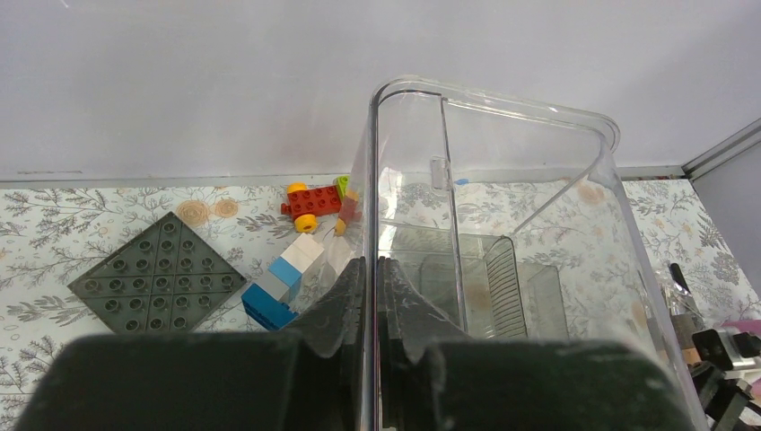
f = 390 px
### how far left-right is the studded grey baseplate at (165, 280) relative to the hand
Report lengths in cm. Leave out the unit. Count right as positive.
-24

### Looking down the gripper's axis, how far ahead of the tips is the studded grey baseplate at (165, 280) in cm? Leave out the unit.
14

